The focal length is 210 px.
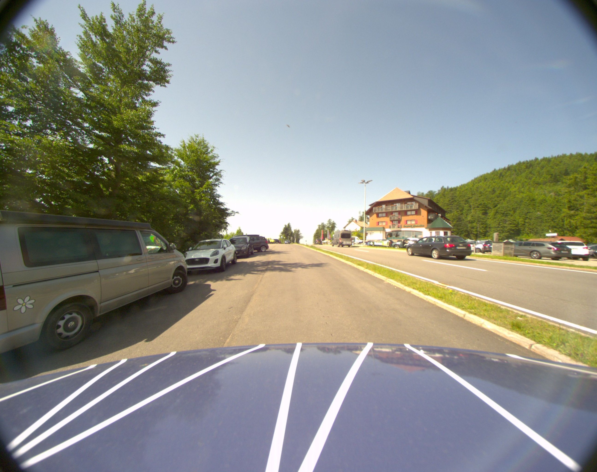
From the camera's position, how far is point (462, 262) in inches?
465

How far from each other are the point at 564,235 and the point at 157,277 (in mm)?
70477

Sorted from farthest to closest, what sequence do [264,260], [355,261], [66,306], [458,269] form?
[264,260]
[355,261]
[458,269]
[66,306]

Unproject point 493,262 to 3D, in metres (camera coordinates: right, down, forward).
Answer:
(10.64, 1.34, 11.51)

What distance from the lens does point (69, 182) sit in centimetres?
601

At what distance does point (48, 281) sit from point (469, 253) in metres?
14.8

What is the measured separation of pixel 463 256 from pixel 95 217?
16.2m

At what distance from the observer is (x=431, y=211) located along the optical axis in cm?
6594

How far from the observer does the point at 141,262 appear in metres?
4.75

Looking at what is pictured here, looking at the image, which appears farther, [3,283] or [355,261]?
[355,261]

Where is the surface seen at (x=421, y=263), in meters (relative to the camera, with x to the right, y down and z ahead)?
(6.71, 1.37, 11.52)

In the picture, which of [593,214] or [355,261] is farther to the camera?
[593,214]

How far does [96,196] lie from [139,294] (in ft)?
16.4

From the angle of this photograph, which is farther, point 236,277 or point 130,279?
point 236,277

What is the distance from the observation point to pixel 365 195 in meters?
34.0

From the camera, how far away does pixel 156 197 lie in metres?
9.43

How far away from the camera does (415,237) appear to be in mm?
65145

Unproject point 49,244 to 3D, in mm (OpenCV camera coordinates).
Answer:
(-3741, 89, 3133)

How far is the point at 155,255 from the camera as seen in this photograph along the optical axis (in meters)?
5.58

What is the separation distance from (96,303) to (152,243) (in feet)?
7.23

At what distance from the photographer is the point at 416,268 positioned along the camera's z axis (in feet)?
31.6

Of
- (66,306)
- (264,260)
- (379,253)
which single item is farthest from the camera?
(379,253)

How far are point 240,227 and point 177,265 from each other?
56715 millimetres
